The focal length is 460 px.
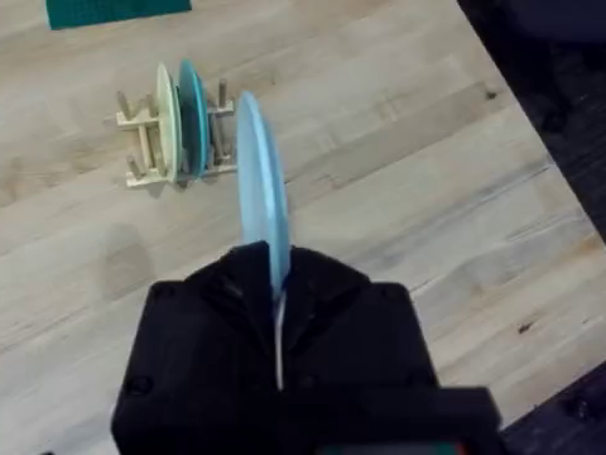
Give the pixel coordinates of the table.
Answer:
(14, 291)

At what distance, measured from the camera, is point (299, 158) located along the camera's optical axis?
0.53 m

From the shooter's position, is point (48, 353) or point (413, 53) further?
point (413, 53)

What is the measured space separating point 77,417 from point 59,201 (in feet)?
0.71

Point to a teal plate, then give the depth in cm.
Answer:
(193, 120), 41.2 cm

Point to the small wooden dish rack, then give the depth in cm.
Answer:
[177, 164], 41.5 cm

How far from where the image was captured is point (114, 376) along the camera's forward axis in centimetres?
44.9

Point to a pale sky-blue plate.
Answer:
(258, 177)

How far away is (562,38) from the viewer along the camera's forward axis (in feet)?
3.68

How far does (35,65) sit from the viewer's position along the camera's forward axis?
49.1cm

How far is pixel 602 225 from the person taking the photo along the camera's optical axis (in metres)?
1.67

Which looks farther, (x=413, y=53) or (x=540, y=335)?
(x=413, y=53)

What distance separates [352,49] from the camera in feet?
1.87

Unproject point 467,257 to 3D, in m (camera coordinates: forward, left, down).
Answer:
(0.548, -0.189, 0.034)

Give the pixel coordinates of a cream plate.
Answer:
(164, 120)

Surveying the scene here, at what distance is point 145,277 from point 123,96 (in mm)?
189

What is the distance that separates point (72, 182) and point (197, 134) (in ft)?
0.55

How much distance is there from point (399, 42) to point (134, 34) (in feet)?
1.06

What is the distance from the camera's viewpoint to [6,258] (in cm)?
44.9

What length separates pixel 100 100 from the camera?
1.634 feet

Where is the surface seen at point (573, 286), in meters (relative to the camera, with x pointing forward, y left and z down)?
(0.567, -0.318, 0.069)

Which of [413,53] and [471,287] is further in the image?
[413,53]
